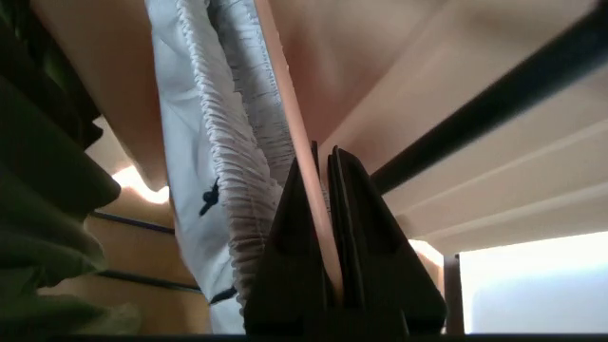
Quick one: depth of point (142, 218)?
=> 94.7 cm.
Checking: how far is point (186, 301) from my camera right now?
=> 92.1 cm.
depth from camera for point (550, 225)
=> 79.2 cm.
dist point (503, 318) to point (174, 258)?
=> 102.6 cm.
Less than 150 cm from the camera: is that where point (182, 320) is?
=> Yes.
Could you estimate how far point (174, 258) is from the camera?
=> 94.8 cm.
Find the depth of point (158, 288).
=> 90.6 cm.
